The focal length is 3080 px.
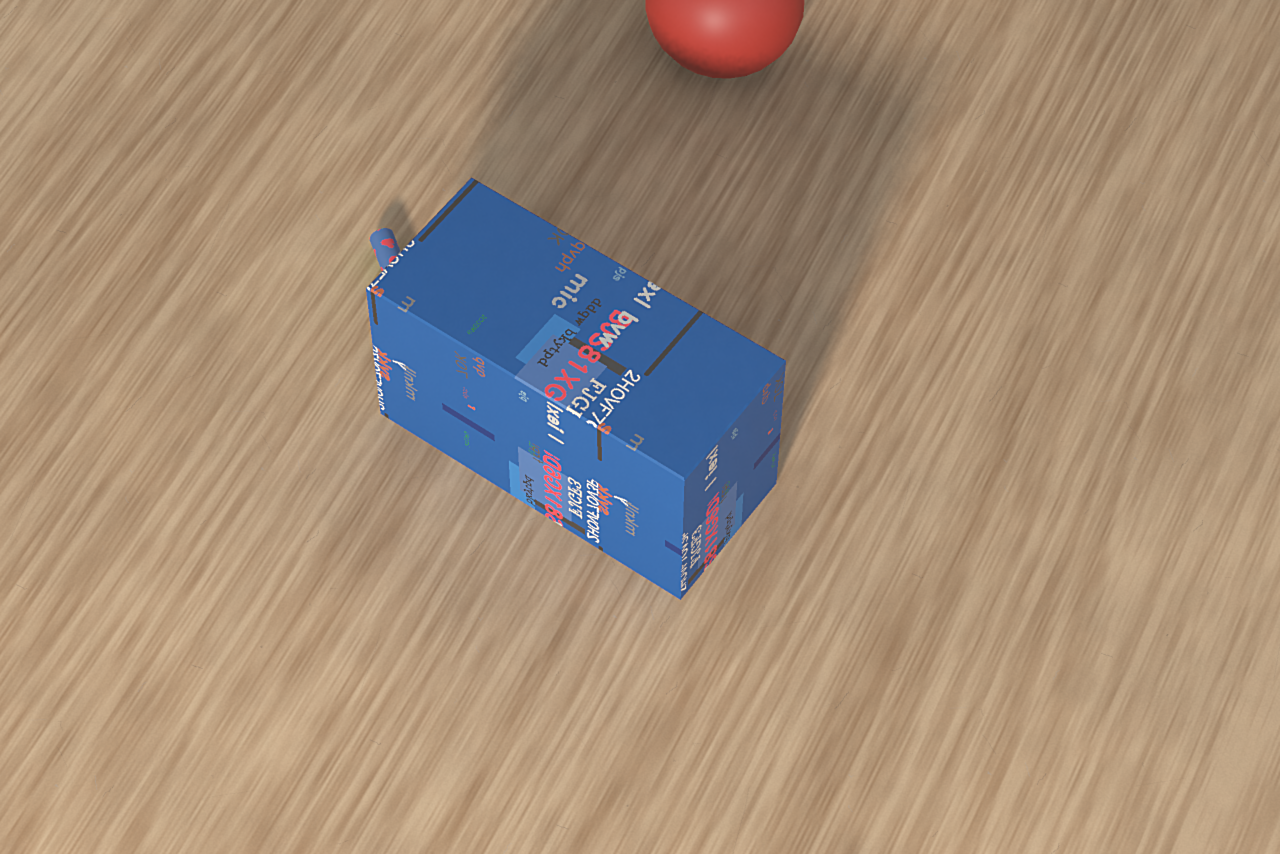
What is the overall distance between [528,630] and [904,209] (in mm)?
260

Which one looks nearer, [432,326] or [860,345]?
[432,326]

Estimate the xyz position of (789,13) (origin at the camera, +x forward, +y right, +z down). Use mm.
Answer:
(1321, 64, -177)

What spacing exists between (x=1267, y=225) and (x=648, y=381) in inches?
12.34

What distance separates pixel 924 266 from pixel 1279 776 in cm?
27.0

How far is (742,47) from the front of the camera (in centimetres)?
131.7

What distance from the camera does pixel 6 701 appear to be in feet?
3.886

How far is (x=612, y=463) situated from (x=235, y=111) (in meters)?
0.290

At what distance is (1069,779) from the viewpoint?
3.833ft

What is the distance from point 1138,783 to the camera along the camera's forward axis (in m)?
1.168

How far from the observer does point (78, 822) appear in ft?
3.794

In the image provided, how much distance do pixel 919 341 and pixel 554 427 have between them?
188 millimetres

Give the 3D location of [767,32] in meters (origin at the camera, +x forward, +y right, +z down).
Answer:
(1.317, 0.055, -0.169)

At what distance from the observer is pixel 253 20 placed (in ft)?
4.510

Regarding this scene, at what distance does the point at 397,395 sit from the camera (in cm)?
123.6

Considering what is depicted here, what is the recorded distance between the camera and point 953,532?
1.229m

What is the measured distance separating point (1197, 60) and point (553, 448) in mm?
375

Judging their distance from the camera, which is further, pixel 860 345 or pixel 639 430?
pixel 860 345

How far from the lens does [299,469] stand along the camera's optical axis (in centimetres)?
124.4

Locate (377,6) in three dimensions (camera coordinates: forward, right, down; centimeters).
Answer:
(138.0, -11.8, -18.8)
